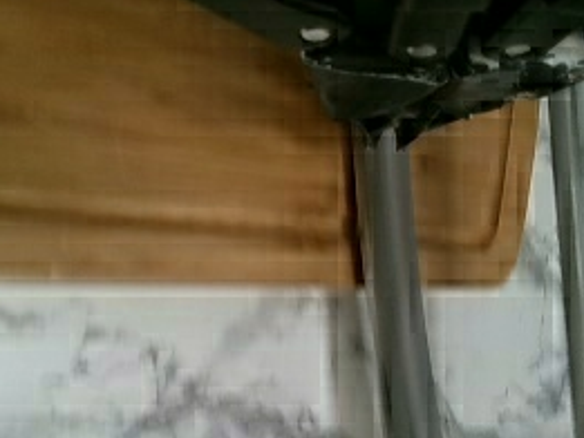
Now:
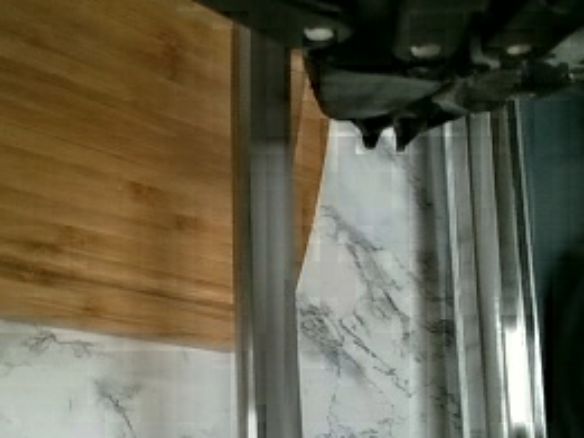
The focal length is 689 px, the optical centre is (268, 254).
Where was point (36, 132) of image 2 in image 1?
[298, 88]
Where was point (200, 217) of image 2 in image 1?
[444, 159]
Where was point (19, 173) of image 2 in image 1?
[288, 137]
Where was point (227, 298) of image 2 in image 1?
[472, 241]
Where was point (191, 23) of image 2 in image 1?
out of view
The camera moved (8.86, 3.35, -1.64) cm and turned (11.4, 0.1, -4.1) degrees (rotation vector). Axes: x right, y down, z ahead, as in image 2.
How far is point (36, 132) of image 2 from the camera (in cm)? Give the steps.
Same point in image 1: (298, 88)
Lens distortion: small
Without the rotation = (298, 88) rotated by (-11.4, -0.1, 4.1) degrees = (303, 231)
Parallax in x = 303 - 36 = 267 px
Pixels from centre = 303 - 268 = 35 px
Depth = (focal length * move right - pixels from centre * move ahead) / parallax = (689 * 8.86 - 35 * (-1.64)) / 267 = (6104.54 - (-57.4)) / 267 = 6161.94 / 267 = 23.1 cm
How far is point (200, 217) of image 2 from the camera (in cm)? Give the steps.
Same point in image 1: (444, 159)
Lens distortion: small
Without the rotation = (444, 159) rotated by (-11.4, -0.1, 4.1) degrees = (443, 309)
Parallax in x = 443 - 200 = 243 px
Pixels from centre = 443 - 268 = 175 px
Depth = (focal length * move right - pixels from centre * move ahead) / parallax = (689 * 8.86 - 175 * (-1.64)) / 243 = (6104.54 - (-287)) / 243 = 6391.54 / 243 = 26.3 cm
